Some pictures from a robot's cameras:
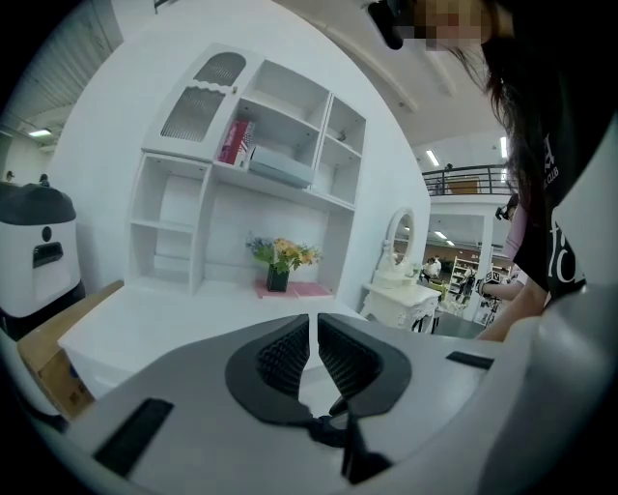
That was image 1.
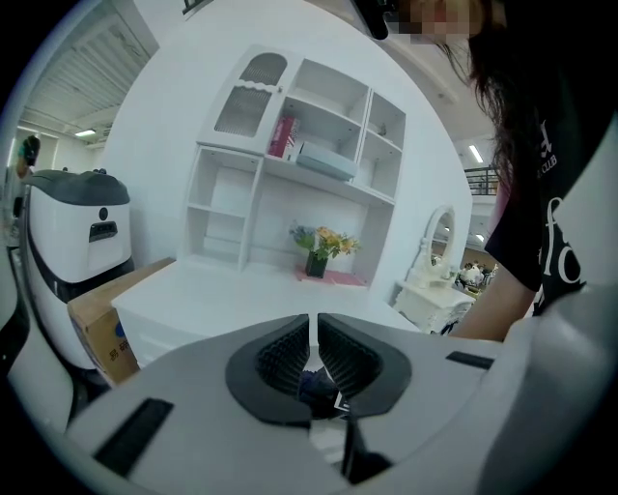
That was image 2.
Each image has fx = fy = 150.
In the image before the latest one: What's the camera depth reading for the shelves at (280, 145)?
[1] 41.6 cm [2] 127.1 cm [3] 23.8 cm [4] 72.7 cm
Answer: 4
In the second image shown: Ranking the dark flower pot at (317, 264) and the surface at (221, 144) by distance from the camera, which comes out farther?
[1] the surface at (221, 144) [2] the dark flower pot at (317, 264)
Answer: 2
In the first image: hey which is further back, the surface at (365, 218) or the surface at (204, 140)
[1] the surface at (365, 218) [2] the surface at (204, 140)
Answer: 1
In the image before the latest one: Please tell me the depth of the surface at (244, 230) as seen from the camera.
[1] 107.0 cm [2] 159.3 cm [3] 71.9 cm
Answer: 3
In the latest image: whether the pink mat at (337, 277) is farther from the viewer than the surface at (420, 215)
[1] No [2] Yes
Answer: 1
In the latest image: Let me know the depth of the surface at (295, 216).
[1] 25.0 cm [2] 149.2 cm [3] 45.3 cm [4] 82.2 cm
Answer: 4
